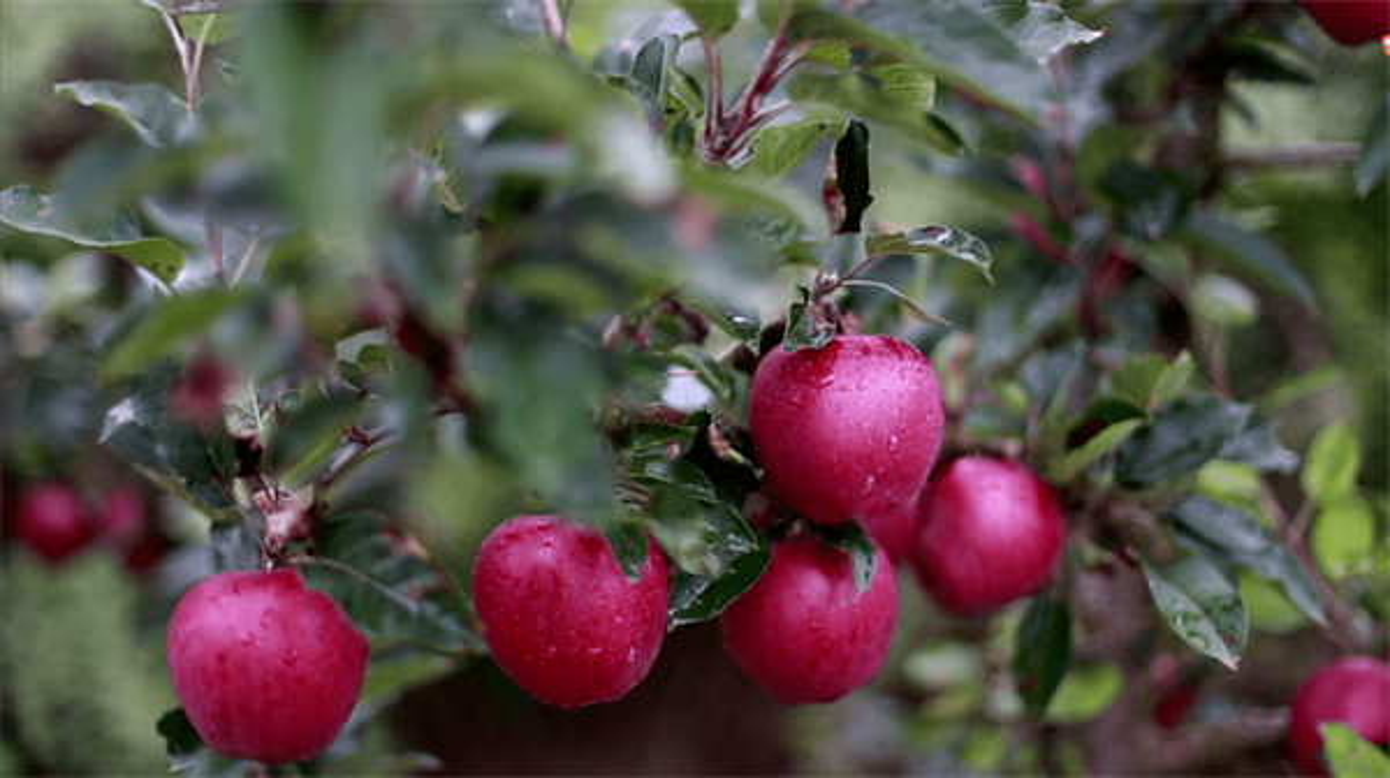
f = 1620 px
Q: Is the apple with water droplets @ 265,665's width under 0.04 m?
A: No.
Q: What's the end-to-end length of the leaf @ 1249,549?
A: 0.078 m.
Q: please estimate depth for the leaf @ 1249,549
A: 0.673 m.
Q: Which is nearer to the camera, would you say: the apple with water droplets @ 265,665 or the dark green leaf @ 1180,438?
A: The apple with water droplets.
